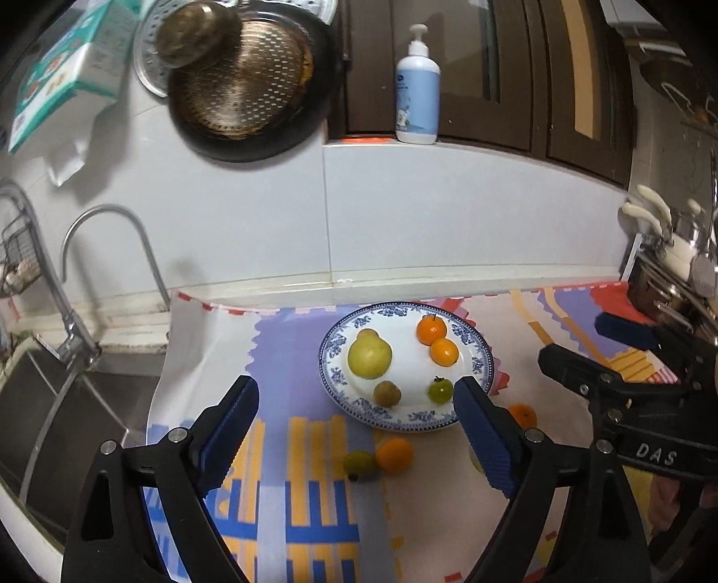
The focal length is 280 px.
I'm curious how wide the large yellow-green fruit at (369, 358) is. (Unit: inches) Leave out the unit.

1.9

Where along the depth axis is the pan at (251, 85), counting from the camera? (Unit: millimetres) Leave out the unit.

214

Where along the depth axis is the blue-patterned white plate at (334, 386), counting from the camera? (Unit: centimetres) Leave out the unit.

29.6

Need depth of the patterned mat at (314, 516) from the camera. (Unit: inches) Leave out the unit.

7.2

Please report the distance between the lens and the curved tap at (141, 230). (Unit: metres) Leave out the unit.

0.245

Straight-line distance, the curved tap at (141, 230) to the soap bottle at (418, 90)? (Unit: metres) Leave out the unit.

0.386

